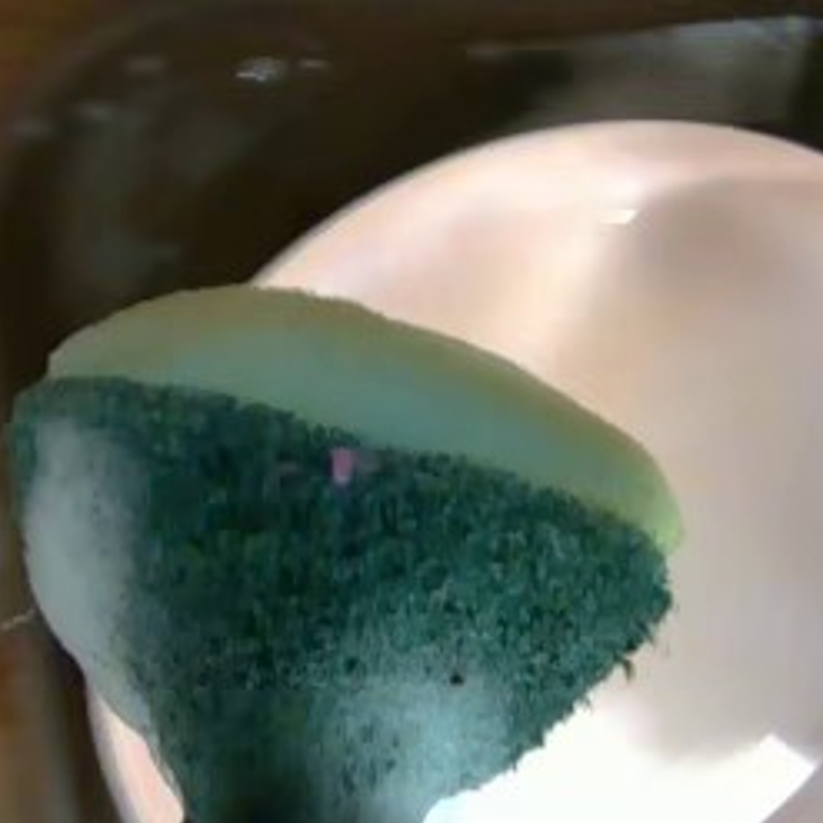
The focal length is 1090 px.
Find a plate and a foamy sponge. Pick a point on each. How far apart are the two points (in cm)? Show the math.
Plate: pixel (724, 288), depth ≈ 20.2 cm
Foamy sponge: pixel (348, 524), depth ≈ 7.3 cm
Difference across the image ≈ 8.2 cm
Depth difference = 20.2 - 7.3 = 12.9 cm
Distance = √(difference across the image² + depth difference²) = √(8.2² + 12.9²) = 15.3 cm
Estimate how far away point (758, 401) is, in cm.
21.0
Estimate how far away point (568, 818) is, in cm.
23.2
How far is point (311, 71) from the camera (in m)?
0.189
